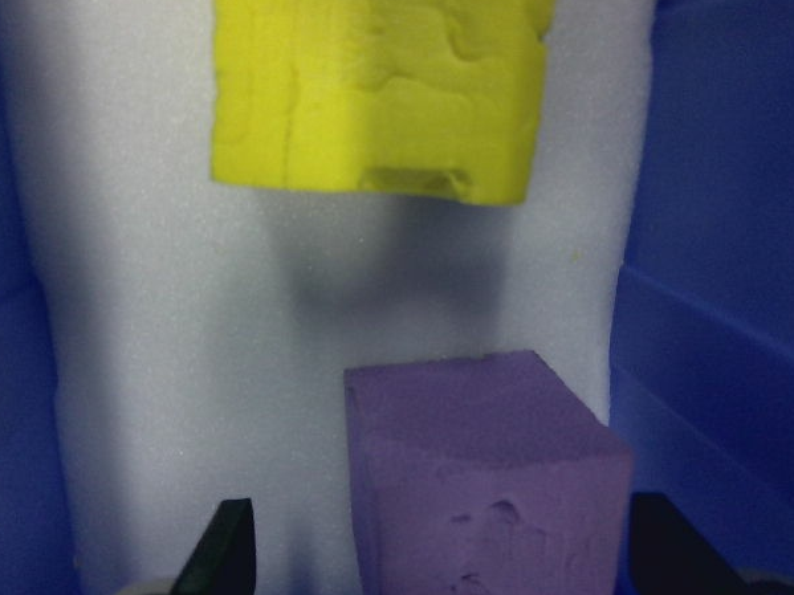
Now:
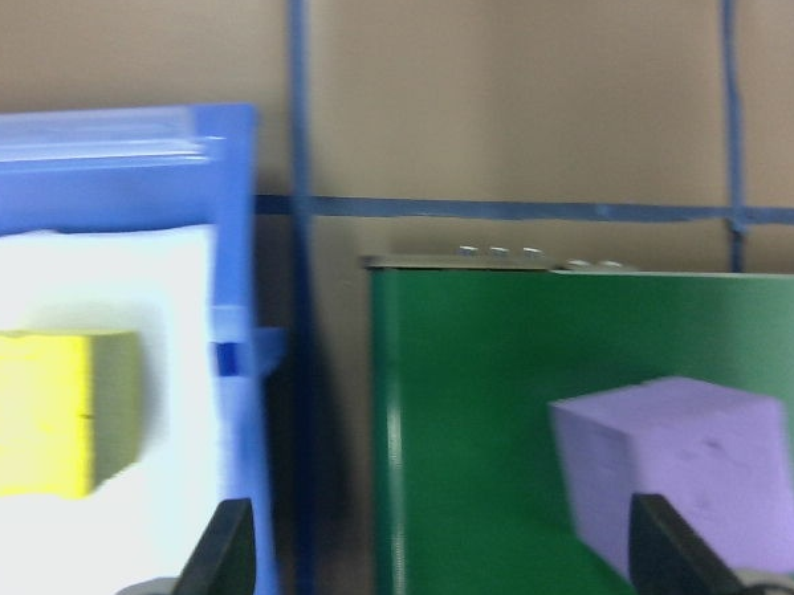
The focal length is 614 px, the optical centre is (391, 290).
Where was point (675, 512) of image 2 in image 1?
on the gripper
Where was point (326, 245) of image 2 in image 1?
out of view
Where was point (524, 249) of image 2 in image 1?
out of view
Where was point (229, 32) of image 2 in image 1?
out of view
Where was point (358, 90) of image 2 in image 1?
out of view
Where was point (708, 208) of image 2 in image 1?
out of view
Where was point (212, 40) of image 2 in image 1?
out of view
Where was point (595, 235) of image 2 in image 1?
out of view
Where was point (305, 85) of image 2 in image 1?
out of view
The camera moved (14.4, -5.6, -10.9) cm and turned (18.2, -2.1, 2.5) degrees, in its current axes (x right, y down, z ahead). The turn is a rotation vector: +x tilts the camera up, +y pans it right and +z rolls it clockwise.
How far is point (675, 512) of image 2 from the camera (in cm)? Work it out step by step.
In image 1: it moves with the camera, so can't triangulate
Estimated depth ≈ 12.9 cm
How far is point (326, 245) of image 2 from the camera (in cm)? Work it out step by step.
In image 1: out of view, so can't triangulate
Estimated depth ≈ 32.3 cm
